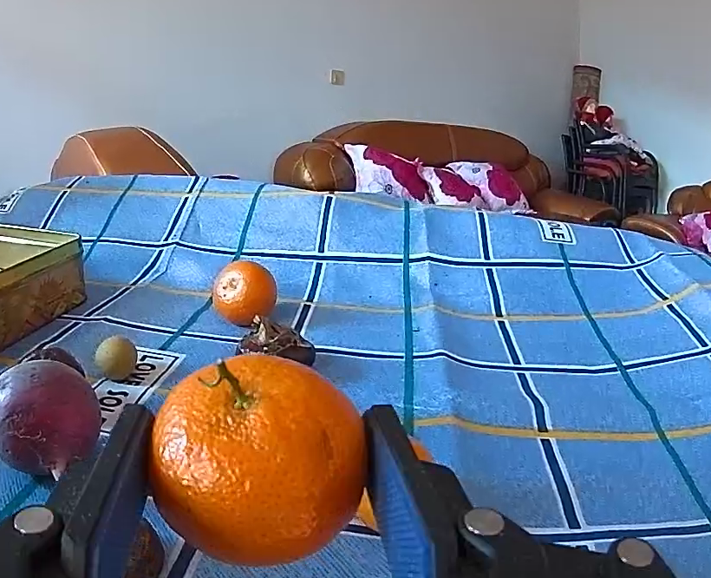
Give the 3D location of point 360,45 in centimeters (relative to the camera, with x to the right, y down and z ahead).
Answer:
(7.4, -145.9, 298.9)

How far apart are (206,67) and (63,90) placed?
75.9 cm

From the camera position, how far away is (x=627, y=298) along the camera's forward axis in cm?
42.8

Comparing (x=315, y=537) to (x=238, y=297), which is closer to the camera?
(x=315, y=537)

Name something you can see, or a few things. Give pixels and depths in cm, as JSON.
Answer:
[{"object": "round purple fruit", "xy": [42, 415], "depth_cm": 17.8}, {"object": "large stemmed orange", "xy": [257, 458], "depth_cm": 9.2}]

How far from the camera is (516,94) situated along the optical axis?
149.63 inches

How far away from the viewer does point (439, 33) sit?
3.274 metres

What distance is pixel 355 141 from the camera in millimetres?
2903

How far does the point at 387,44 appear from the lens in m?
3.090

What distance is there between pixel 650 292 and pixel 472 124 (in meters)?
3.446

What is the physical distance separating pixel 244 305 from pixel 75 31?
248.9 centimetres

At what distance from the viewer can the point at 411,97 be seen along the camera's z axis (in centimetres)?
328.7

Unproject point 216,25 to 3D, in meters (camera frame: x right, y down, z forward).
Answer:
(-0.686, -1.393, 2.493)

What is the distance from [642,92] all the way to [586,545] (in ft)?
14.865

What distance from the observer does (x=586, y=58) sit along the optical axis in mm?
4085

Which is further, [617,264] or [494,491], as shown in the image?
[617,264]

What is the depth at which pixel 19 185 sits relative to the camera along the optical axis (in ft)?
7.169

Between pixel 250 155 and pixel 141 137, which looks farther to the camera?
pixel 250 155
